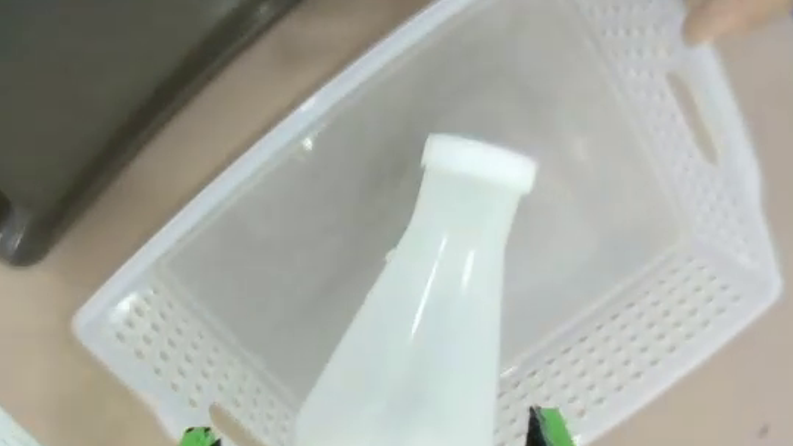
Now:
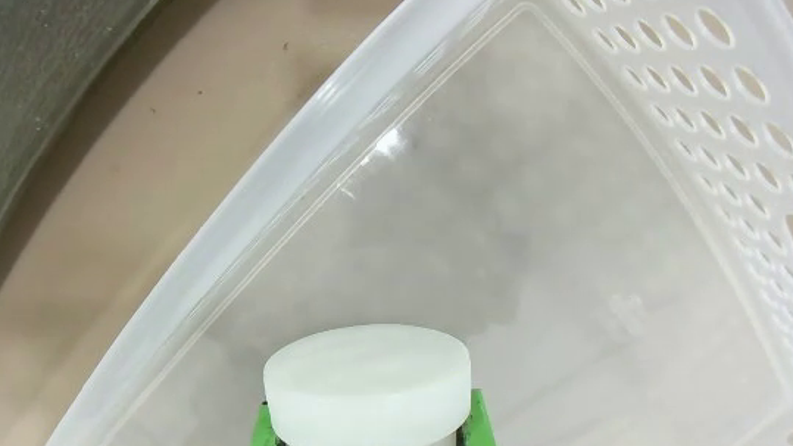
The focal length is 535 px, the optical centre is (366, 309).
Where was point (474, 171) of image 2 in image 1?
[509, 60]
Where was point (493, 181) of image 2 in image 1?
[519, 66]
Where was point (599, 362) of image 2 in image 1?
[577, 182]
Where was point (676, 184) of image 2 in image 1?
[615, 76]
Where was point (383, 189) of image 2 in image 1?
[460, 65]
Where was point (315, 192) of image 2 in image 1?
[423, 63]
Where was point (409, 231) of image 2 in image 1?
[473, 90]
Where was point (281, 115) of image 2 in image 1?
[407, 20]
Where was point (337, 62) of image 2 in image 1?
out of view
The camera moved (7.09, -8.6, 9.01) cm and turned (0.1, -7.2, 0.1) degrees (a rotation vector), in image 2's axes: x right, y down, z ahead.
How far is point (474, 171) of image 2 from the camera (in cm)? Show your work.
Match in image 1: (509, 60)
Lens distortion: too large to triangulate
Depth ≈ 13.7 cm
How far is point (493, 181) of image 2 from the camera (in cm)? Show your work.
Match in image 1: (519, 66)
Lens distortion: too large to triangulate
Depth ≈ 13.8 cm
